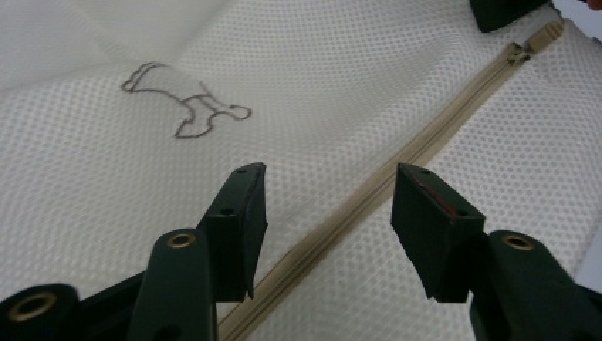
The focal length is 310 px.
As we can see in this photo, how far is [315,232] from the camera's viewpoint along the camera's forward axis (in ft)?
0.510

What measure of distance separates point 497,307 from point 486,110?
0.159 meters

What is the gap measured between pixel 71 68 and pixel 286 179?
7.40 inches

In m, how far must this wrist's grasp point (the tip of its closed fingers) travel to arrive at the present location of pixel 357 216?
0.058

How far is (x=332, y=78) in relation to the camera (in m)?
0.226

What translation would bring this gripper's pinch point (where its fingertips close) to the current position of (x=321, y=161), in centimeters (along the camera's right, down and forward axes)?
(0.2, -1.2, 6.5)

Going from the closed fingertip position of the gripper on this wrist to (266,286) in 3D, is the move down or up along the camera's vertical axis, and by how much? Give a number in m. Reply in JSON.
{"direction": "down", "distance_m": 0.045}

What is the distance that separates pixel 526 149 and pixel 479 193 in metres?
0.040

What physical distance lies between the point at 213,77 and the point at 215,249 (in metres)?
0.186

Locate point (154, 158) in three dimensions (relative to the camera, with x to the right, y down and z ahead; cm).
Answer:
(-8.7, -0.7, 18.4)

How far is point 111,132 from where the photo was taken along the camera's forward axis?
0.188 meters

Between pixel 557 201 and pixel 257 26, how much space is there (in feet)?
0.770

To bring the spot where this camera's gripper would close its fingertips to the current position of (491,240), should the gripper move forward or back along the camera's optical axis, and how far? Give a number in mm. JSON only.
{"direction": "back", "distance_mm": 44}

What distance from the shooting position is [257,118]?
209 millimetres

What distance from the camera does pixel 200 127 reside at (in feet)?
0.652

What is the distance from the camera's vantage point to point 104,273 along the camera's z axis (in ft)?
0.464

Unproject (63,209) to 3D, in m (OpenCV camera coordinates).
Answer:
(-0.126, 0.021, 0.163)

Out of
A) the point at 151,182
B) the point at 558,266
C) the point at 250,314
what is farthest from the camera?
the point at 151,182

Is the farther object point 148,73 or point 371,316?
point 148,73

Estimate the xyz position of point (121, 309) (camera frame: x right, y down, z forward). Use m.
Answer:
(-0.037, 0.029, 0.063)

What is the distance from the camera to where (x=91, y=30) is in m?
0.253

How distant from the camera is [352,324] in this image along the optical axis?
5.55 inches

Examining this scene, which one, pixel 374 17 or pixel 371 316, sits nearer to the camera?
pixel 371 316

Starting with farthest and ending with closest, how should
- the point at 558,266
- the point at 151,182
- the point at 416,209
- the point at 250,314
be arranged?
the point at 151,182 > the point at 250,314 > the point at 416,209 > the point at 558,266

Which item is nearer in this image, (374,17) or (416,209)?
(416,209)

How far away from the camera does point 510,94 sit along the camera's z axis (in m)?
0.189

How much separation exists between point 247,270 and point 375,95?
16.2 cm
